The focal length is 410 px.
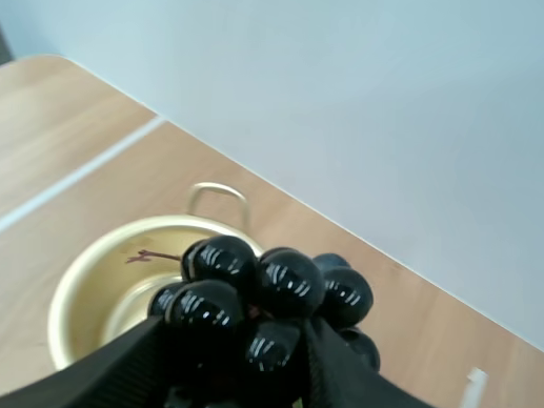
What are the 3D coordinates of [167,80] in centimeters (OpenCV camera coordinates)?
(-11.9, -14.1, 47.6)

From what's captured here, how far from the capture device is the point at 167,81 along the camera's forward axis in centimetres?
47.8

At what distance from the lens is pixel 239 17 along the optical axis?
36.2 cm

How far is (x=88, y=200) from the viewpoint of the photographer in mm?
431

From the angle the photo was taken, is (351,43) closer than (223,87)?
Yes

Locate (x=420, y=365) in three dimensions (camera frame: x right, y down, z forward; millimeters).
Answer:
(135, 147, 358)

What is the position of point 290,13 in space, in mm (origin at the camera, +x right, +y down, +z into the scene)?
(15, -152, 330)

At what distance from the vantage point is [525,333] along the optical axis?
38.2 centimetres

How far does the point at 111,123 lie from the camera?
509 mm

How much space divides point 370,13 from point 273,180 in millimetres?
221

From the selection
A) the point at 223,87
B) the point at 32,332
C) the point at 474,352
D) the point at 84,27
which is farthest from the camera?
the point at 84,27

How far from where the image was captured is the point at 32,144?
47.0 centimetres

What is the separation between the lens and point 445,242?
0.376 meters

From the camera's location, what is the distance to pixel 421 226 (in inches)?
15.05

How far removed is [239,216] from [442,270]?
8.52 inches

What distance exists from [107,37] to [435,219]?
423mm

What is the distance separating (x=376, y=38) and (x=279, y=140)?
153 millimetres

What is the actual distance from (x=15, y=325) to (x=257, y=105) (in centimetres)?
29.3

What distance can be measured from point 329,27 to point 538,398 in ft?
1.210

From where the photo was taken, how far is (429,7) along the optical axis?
26.7 centimetres

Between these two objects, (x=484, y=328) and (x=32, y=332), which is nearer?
(x=32, y=332)

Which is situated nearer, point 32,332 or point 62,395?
point 62,395

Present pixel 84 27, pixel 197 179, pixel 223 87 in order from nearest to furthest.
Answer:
pixel 223 87, pixel 197 179, pixel 84 27
